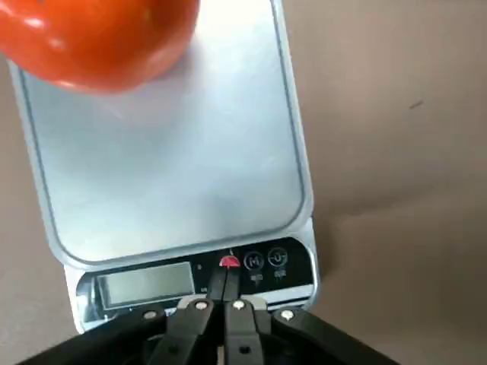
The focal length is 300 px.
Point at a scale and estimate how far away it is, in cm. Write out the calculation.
Location: (175, 178)
Edges: (37, 188), (303, 145)
Span in pixels = sqrt((303 - 37)**2 + (188 - 145)**2) = 269 px
Actual span ~ 14.3 cm
Depth = focal length * actual span / span in pixels = 300 * 14.3 / 269 = 15.9 cm
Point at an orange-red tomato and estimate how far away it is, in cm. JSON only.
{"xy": [100, 46], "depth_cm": 10.3}
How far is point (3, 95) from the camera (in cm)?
18.6
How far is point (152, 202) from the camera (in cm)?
15.9
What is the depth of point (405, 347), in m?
0.21
